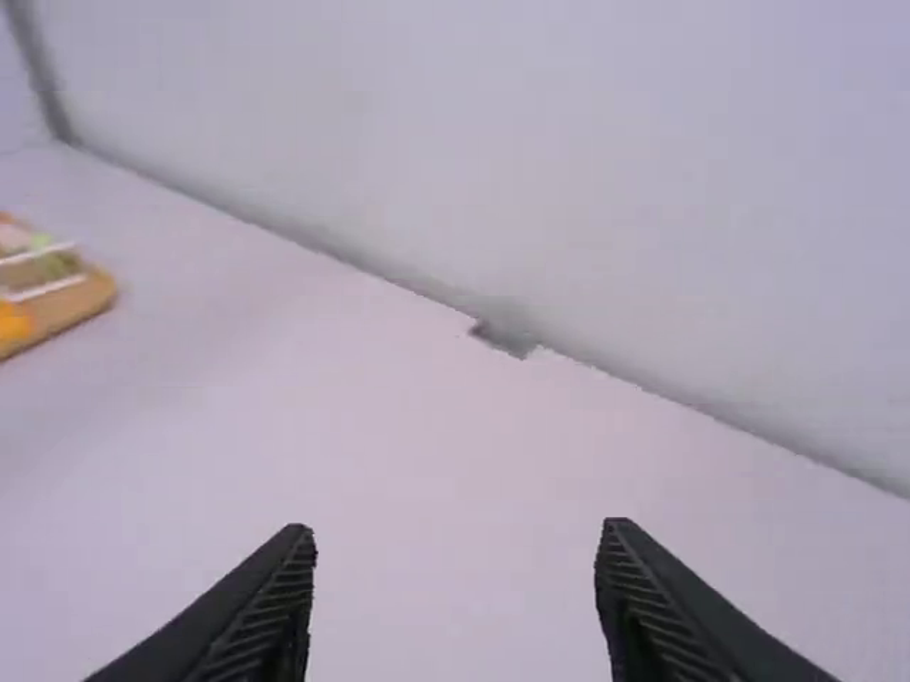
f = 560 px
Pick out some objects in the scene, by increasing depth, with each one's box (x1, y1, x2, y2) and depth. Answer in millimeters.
orange object: [0, 300, 34, 341], 489 mm
wooden tray: [0, 264, 117, 361], 526 mm

